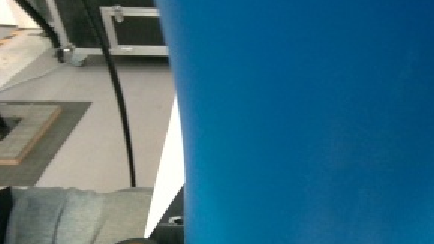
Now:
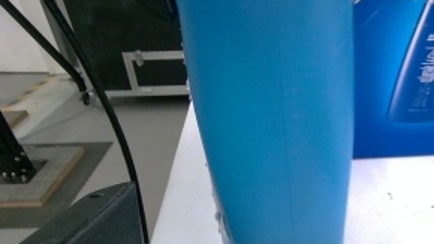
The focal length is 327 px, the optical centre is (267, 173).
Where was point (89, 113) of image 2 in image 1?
[64, 71]
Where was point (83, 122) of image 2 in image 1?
[58, 80]
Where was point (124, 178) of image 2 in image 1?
[109, 139]
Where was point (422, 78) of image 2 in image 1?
hidden
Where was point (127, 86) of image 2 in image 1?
[106, 44]
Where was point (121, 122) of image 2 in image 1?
[100, 82]
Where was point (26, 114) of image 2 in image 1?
out of view
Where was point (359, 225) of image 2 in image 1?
hidden
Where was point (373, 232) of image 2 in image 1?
hidden
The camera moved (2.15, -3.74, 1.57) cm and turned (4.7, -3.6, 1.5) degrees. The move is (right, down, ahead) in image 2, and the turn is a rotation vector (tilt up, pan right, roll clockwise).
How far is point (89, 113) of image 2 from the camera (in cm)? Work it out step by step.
In image 1: (64, 71)
Lens distortion: small
Without the rotation = (64, 71) rotated by (-4.7, 3.6, -1.5) degrees = (93, 108)
Parallax in y = 108 − 113 = -5 px, too small to triangulate
Depth by eye ≈ 208.0 cm
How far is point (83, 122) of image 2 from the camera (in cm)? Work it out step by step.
In image 1: (58, 80)
Lens distortion: small
Without the rotation = (58, 80) rotated by (-4.7, 3.6, -1.5) degrees = (87, 116)
Parallax in y = 116 − 122 = -6 px, too small to triangulate
Depth by eye ≈ 198.0 cm
